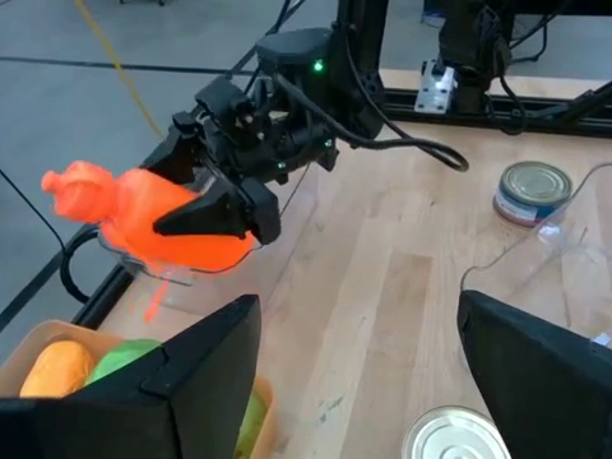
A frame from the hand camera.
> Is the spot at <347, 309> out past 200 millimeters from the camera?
yes
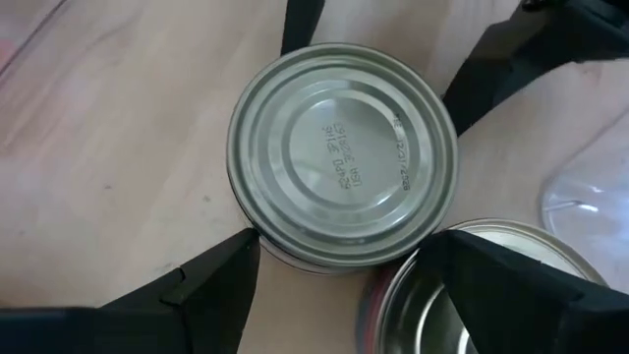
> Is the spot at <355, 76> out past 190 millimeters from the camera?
no
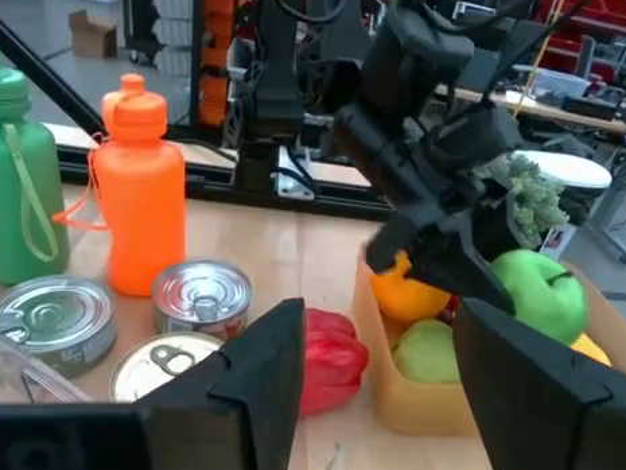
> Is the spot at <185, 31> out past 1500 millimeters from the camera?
yes
